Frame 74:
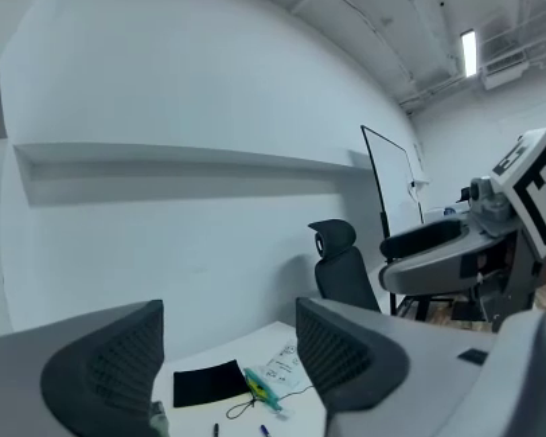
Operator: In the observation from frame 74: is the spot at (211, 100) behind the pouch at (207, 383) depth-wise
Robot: yes
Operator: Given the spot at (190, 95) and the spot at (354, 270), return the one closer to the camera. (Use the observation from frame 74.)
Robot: the spot at (190, 95)
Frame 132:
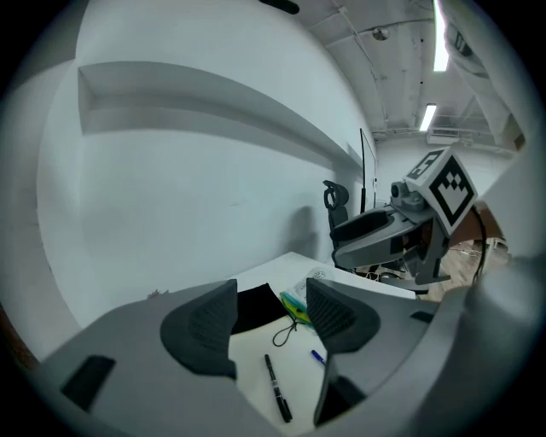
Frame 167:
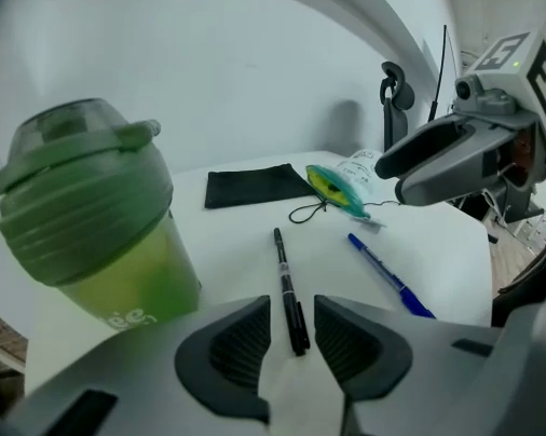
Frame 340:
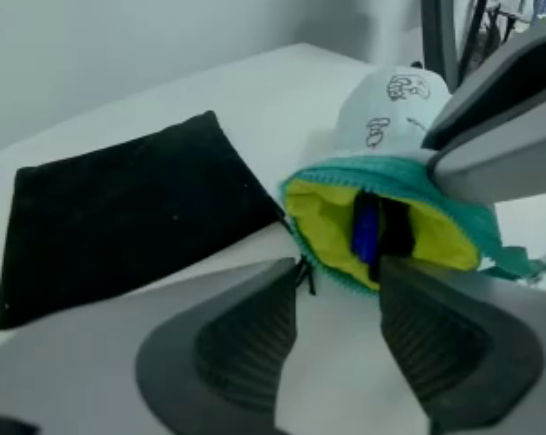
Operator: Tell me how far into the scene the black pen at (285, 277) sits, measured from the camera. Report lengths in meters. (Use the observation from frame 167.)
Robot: 0.149 m
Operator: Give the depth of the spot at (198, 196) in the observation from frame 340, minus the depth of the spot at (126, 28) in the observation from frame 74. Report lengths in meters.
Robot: -0.252 m
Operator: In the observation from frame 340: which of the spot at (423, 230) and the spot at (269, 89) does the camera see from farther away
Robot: the spot at (269, 89)
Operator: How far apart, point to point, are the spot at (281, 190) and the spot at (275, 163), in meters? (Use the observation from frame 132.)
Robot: 0.145 m
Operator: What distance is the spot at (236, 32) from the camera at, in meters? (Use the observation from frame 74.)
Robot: 0.857 m
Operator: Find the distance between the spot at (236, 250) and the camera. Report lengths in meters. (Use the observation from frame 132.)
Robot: 0.556 m
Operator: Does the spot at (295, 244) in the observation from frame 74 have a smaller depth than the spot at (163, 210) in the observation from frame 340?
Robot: no
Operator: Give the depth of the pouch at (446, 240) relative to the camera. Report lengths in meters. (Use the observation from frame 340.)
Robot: 0.119 m
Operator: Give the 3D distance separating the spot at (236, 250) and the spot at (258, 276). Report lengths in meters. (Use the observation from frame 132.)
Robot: 0.157 m
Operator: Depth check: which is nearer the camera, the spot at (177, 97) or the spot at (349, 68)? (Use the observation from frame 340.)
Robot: the spot at (177, 97)
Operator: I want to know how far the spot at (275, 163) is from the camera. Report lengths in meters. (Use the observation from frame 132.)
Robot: 0.658 m
